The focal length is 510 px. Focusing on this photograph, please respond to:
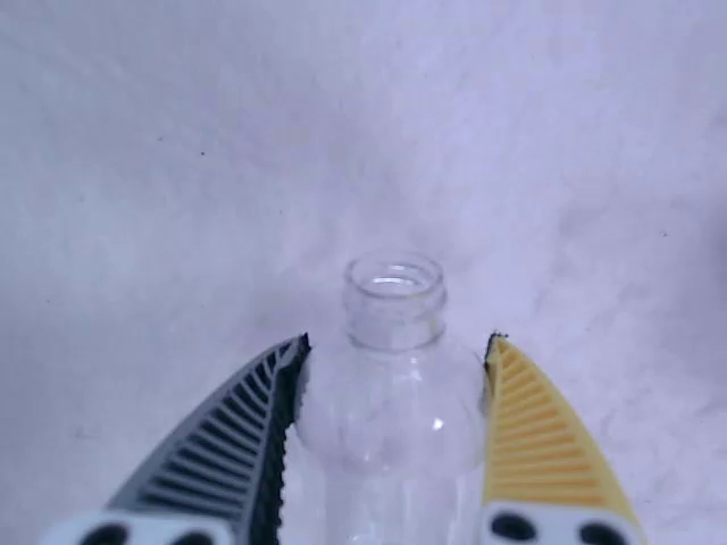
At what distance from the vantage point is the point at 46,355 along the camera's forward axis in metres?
0.165

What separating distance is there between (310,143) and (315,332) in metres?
0.060

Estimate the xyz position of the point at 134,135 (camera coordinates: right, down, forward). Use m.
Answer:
(-0.069, -0.042, 0.154)

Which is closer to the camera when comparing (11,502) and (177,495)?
(177,495)

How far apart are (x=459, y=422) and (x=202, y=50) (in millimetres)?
125

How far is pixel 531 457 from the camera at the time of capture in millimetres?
91

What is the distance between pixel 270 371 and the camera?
113 mm

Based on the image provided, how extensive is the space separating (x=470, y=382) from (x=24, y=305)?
5.50 inches

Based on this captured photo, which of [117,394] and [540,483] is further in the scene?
[117,394]

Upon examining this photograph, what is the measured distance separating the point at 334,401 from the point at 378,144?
0.083 metres

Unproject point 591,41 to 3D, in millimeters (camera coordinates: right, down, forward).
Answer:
(68, -71, 156)

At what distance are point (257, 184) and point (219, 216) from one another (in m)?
0.015

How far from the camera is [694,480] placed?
0.185 metres

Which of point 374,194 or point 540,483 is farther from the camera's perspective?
point 374,194

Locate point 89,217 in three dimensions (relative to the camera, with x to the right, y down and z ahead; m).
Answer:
(-0.085, -0.018, 0.158)

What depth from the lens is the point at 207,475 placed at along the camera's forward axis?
84 millimetres

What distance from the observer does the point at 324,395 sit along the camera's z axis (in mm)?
112

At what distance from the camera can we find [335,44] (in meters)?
0.152

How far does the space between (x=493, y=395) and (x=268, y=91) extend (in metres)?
0.108

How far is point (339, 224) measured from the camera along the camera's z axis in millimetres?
162

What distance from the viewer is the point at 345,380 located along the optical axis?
113 mm
